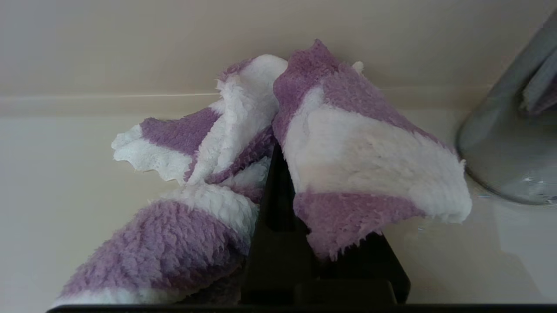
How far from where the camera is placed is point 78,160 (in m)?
0.165

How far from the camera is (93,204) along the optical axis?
0.493ft

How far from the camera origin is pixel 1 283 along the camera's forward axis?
13.2 centimetres

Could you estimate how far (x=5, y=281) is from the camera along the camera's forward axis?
133 millimetres

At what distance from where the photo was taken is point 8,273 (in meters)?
0.134

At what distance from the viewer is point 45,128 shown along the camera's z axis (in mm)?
181

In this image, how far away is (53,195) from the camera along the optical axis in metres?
0.155

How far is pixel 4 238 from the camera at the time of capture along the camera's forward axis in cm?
14.4

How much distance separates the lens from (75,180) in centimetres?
15.8
